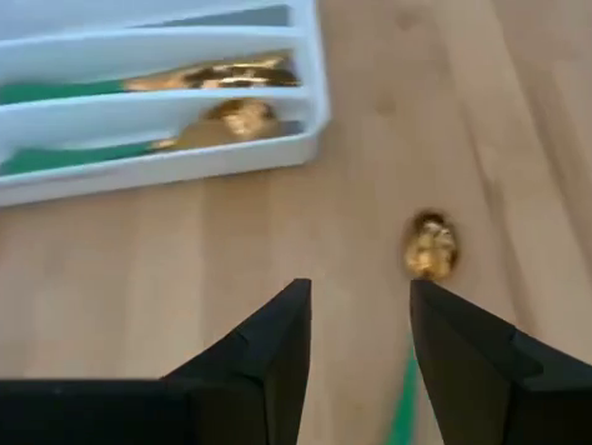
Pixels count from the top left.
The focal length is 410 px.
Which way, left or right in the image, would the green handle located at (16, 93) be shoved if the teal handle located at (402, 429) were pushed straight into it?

left

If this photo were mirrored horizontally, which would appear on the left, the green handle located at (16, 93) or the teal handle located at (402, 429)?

the teal handle

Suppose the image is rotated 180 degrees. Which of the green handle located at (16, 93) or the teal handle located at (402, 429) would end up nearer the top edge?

the teal handle

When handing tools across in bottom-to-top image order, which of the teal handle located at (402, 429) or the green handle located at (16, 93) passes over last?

the green handle

